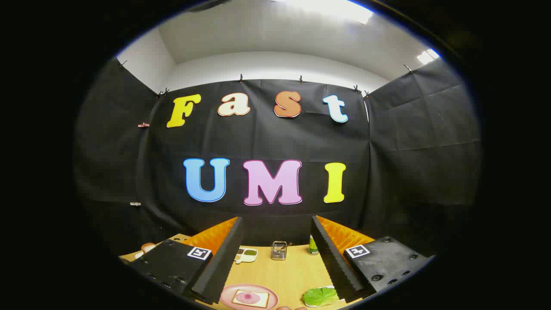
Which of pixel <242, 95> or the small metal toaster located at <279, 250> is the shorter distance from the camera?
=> the small metal toaster located at <279, 250>
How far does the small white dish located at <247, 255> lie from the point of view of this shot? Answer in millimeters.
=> 572 millimeters
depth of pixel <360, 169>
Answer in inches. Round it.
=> 36 inches
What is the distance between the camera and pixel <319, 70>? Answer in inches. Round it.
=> 45 inches
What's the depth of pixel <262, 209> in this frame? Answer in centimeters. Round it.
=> 79 centimeters
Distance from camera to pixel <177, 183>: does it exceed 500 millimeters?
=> yes
